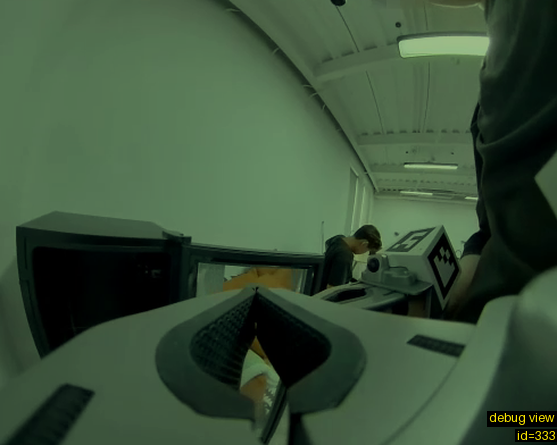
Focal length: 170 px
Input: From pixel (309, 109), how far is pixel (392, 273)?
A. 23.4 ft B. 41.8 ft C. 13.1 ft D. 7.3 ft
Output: D
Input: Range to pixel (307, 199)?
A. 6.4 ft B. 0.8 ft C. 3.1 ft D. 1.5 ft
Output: A
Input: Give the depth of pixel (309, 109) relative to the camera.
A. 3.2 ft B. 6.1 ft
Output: B
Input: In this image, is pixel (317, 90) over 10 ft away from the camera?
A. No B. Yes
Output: A
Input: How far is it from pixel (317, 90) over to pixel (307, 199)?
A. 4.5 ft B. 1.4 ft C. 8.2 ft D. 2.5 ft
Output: A
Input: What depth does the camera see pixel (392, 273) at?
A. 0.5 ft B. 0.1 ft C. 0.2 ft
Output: A
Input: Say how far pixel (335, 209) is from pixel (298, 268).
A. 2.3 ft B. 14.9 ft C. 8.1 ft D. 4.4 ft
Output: C
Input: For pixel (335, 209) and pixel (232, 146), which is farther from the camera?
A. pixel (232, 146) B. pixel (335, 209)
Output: B
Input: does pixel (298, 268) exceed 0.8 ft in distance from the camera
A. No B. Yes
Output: B
